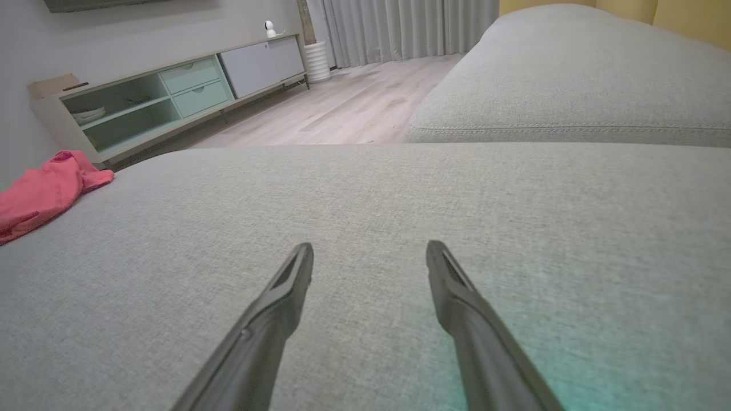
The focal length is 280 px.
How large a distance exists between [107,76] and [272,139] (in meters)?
1.08

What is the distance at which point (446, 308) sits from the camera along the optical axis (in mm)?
82

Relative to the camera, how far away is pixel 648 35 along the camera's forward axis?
0.56 m

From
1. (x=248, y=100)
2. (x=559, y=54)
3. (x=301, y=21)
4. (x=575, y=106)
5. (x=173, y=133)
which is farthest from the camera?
(x=301, y=21)

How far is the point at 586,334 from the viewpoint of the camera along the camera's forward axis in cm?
9.2

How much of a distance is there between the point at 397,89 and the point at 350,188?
2.18 m

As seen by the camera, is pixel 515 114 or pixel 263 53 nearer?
pixel 515 114

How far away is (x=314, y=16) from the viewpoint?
3.10 m

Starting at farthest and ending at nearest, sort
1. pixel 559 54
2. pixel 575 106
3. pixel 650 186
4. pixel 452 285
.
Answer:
1. pixel 559 54
2. pixel 575 106
3. pixel 650 186
4. pixel 452 285

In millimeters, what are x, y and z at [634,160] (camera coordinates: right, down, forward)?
(180, -46, 182)

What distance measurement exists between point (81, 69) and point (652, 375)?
2.44 metres

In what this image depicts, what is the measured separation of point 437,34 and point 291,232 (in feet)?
11.84

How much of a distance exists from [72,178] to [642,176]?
561 mm

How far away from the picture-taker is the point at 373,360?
0.327 ft

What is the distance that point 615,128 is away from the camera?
1.072ft

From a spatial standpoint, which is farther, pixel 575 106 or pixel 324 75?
pixel 324 75

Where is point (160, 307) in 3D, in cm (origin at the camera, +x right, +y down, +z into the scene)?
(-10.7, 4.1, 14.3)

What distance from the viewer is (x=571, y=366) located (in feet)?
0.28

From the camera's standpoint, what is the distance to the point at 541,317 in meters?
0.10

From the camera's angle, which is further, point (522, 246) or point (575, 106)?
point (575, 106)

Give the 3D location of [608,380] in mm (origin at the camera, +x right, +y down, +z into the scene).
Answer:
(72, 45, 80)

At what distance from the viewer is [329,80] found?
3036 millimetres

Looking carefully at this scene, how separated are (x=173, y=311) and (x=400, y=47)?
12.373 ft
